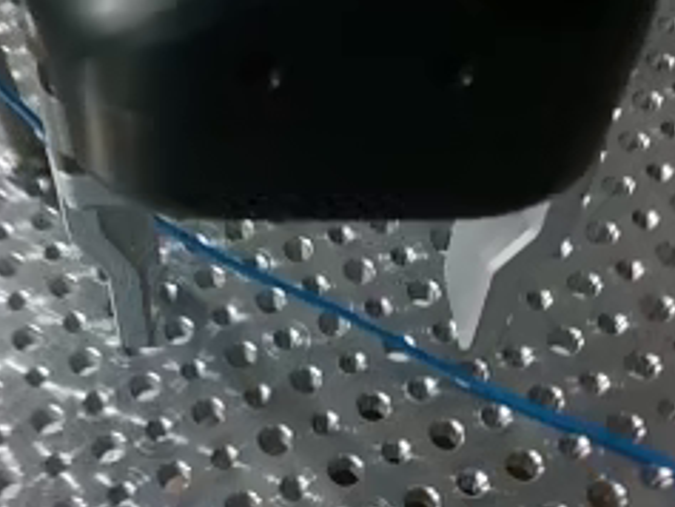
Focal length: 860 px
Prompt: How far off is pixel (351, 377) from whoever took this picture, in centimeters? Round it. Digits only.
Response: 24

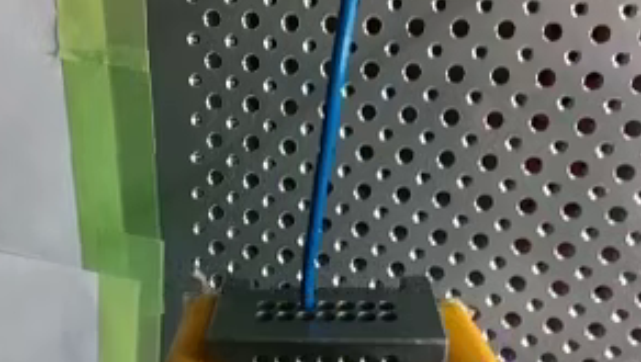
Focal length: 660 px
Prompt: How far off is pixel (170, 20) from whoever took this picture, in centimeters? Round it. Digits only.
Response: 34

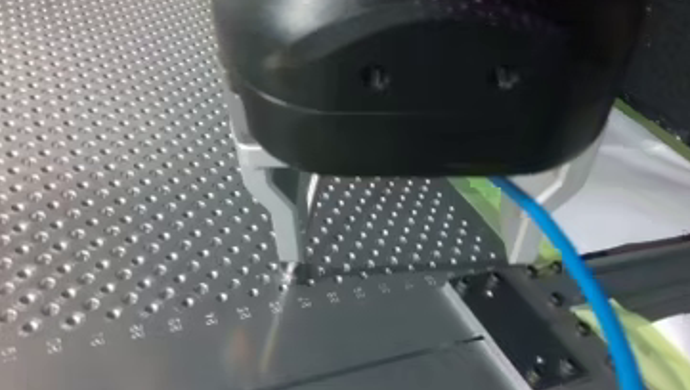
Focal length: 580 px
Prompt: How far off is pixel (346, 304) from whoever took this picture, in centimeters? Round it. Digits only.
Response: 37

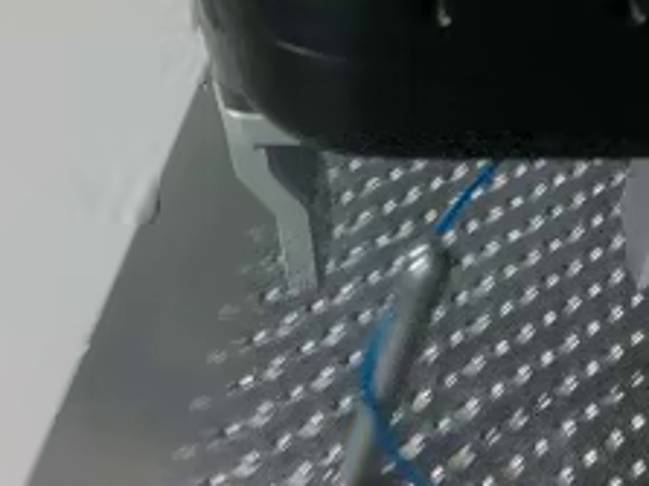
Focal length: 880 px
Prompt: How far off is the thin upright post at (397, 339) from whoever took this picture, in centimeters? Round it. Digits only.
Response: 23

